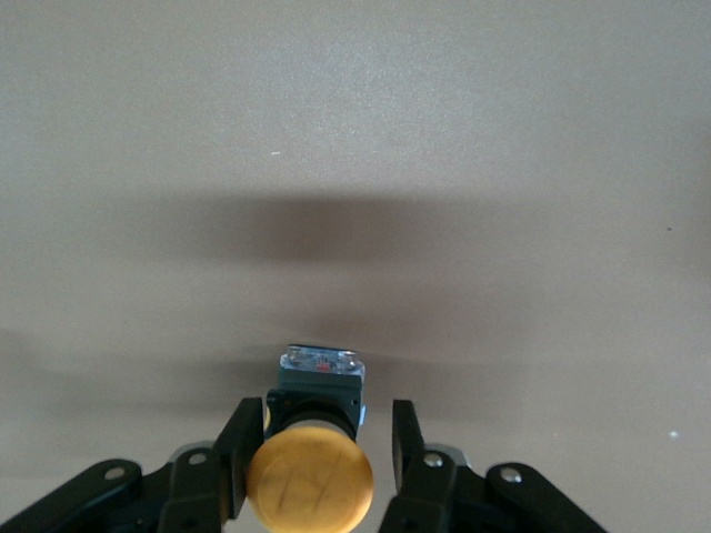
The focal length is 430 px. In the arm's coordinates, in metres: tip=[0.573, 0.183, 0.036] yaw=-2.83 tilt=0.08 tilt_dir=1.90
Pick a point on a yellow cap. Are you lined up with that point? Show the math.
Yellow cap: pixel (309, 476)
Spot straight below the gripper: (330, 424)
Error right in the image: about -0.004 m
Error up in the image: about 0.003 m
Image right, in the arm's axes = (cos(yaw), sin(yaw)) = (cos(-2.83), sin(-2.83)) = (-0.952, -0.307)
Image up, in the arm's axes = (-sin(yaw), cos(yaw)) = (0.307, -0.952)
Move = error right * image right + error up * image up = -0.004 * (-0.952, -0.307) + 0.003 * (0.307, -0.952) = (0.005, -0.002) m
Goal = tip + move = (0.573, 0.183) + (0.005, -0.002) = (0.578, 0.181) m
Distance to move = sqrt(0.005^2 + (-0.002)^2) = 0.005 m
Lined up (within 0.02 m)? 0.005 < 0.02, so yes
